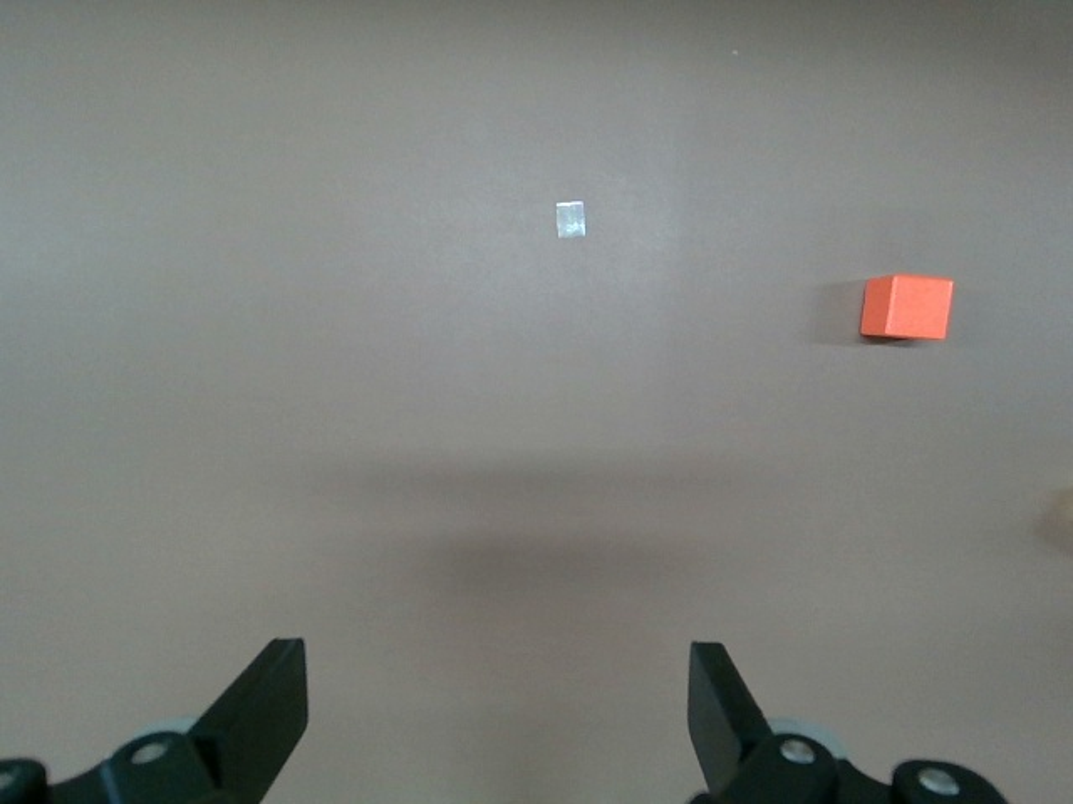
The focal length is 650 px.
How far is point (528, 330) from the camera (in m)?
0.579
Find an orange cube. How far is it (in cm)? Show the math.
Position in the image: (907, 305)
Endpoints: (904, 337), (909, 275)
Span in pixels = √((909 - 904)² + (337 - 275)²) = 62 px
Actual span ≈ 5.0 cm
Distance = focal length · actual span / span in pixels = 650 · 5.0 / 62 = 52.4 cm
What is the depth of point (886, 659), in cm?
61.0
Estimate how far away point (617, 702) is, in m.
0.621
